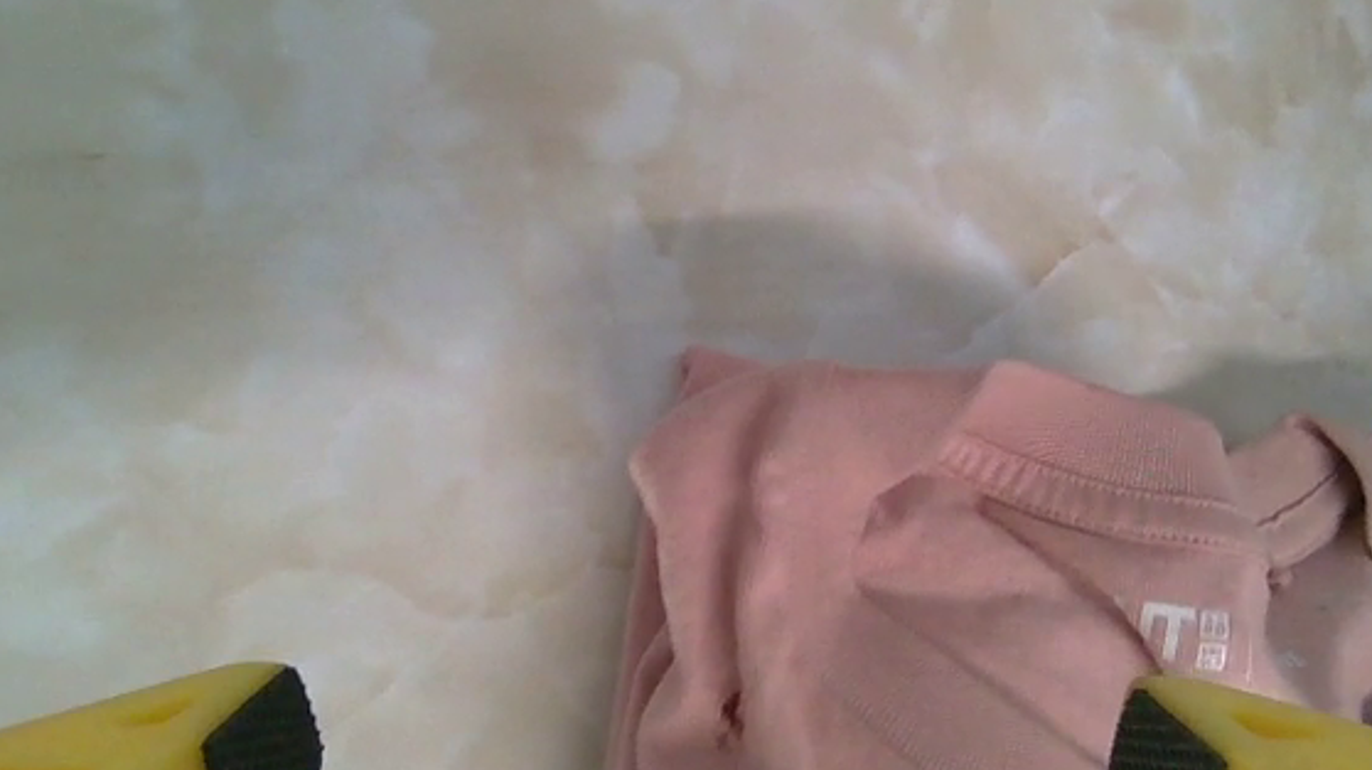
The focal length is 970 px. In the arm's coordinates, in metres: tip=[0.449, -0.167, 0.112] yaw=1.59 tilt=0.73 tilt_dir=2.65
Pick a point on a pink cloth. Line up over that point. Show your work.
Pink cloth: at (908, 581)
Going straight down, the gripper lands at: (504, 625)
Error right in the image: about 0.066 m
Error up in the image: about 0.009 m
Image right, in the arm's axes = (cos(yaw), sin(yaw)) = (cos(1.59), sin(1.59)) = (-0.019, 1.000)
Image up, in the arm's axes = (-sin(yaw), cos(yaw)) = (-1.000, -0.019)
Move = error right * image right + error up * image up = 0.066 * (-0.019, 1.000) + 0.009 * (-1.000, -0.019) = (-0.010, 0.066) m
Target = tip + move = (0.449, -0.167) + (-0.010, 0.066) = (0.439, -0.101) m
Length of the move = sqrt((-0.010)^2 + 0.066^2) = 0.067 m
Already lined up (within 0.02 m)? 0.067 >= 0.02, so no
